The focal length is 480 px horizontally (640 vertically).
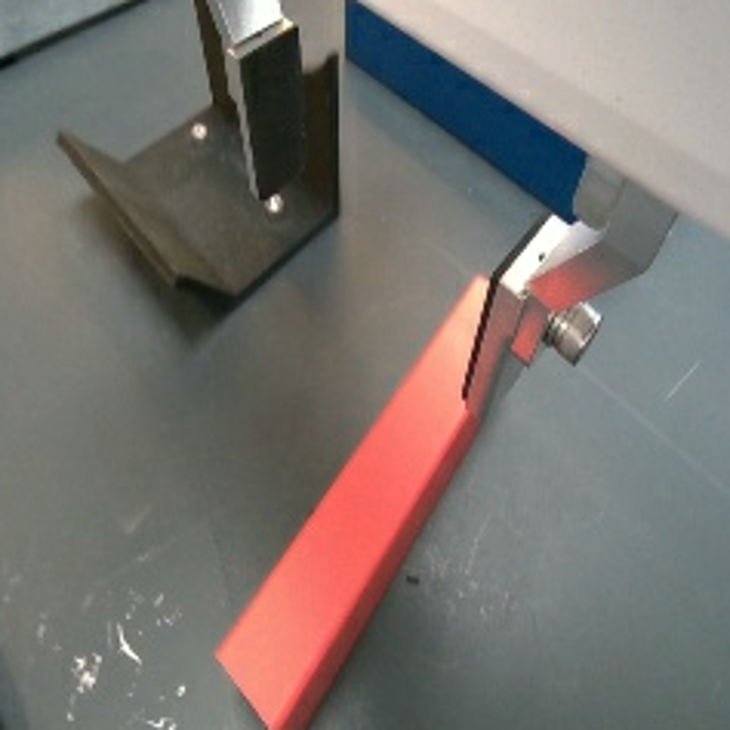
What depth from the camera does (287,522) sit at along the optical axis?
200 millimetres

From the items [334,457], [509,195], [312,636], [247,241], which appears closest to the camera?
[312,636]

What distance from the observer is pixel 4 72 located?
35.1cm

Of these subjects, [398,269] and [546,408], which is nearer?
[546,408]

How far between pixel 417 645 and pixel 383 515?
0.155 feet

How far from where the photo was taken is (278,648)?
14.1 cm

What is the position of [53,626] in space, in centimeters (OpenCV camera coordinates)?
(-11.9, 7.5, 17.9)

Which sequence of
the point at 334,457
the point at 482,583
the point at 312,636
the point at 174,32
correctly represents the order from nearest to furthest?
the point at 312,636, the point at 482,583, the point at 334,457, the point at 174,32

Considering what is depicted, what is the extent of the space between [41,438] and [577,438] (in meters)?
0.245

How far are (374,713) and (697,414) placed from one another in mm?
180

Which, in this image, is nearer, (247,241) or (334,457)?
(334,457)

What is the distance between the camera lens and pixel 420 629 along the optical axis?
0.598 feet

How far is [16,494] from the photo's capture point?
202 mm

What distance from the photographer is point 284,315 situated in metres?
0.250

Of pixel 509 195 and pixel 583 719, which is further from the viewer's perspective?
pixel 509 195

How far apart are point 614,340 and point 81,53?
40.7 cm

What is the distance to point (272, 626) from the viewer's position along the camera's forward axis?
5.68 inches

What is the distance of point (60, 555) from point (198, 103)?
0.810 feet

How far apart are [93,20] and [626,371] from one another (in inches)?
17.15

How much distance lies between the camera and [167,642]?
178mm

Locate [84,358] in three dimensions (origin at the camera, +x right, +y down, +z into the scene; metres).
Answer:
(-0.141, -0.002, 0.235)

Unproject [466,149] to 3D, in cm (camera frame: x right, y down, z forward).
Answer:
(6.7, -10.6, 31.6)

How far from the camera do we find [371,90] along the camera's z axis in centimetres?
34.7
